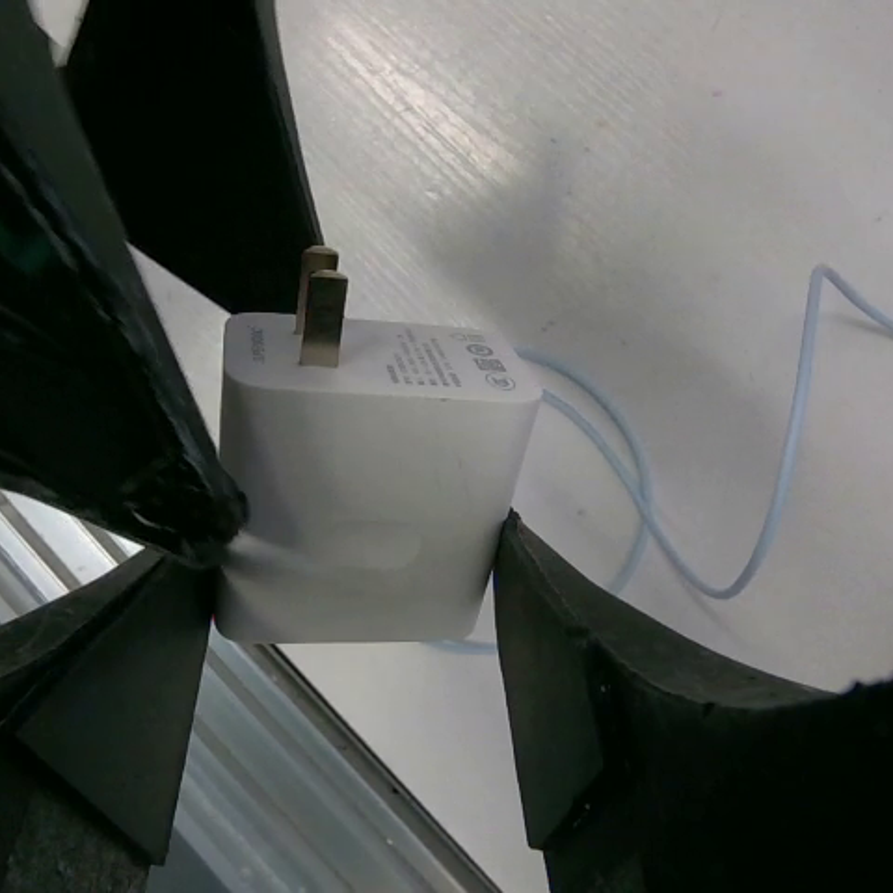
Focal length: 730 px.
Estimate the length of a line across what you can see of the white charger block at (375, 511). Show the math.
True size ≈ 6.1 cm
Edge pixels: (371, 641), (383, 323)
Size in the image = √((383 - 371)² + (641 - 323)²) = 318 px
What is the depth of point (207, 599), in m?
0.135
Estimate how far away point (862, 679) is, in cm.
26.7
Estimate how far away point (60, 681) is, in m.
0.075
